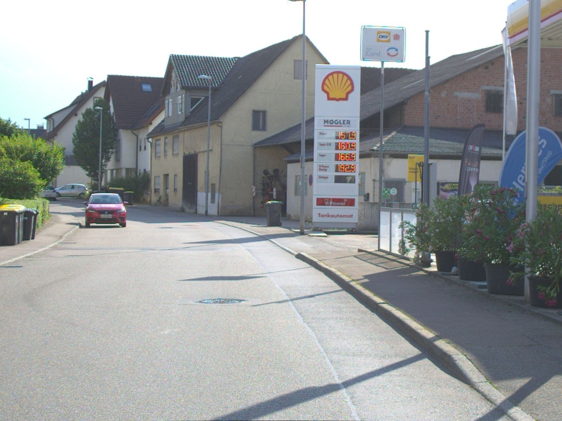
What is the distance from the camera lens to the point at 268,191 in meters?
72.3

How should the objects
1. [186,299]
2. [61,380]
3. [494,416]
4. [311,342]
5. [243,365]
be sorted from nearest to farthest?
[494,416], [61,380], [243,365], [311,342], [186,299]

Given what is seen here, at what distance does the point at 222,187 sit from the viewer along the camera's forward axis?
7421cm

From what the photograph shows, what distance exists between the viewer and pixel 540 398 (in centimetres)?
878

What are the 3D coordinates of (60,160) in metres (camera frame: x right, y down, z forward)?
(-9.59, -2.18, 52.21)

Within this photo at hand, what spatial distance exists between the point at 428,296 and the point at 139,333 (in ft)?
16.0

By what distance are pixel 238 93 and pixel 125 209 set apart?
87.6 ft

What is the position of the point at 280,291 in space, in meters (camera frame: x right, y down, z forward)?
(0.00, 1.23, 18.43)

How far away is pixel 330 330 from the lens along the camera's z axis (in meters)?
13.5

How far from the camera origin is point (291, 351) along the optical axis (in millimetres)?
11718

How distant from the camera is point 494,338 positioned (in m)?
11.6

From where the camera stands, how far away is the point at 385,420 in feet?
27.0

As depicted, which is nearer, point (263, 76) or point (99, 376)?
point (99, 376)

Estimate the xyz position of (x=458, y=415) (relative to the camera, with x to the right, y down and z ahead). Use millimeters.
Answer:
(1225, 1407, 8340)

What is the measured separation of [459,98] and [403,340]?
5028cm

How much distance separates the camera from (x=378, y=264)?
76.1 ft

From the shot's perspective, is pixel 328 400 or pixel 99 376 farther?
pixel 99 376

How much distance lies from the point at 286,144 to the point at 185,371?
205ft

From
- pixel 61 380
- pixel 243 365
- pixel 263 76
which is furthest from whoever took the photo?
pixel 263 76

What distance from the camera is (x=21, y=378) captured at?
988cm

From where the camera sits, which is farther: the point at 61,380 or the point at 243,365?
the point at 243,365

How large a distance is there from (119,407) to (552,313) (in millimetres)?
6430

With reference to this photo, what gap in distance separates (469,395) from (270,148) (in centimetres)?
6351
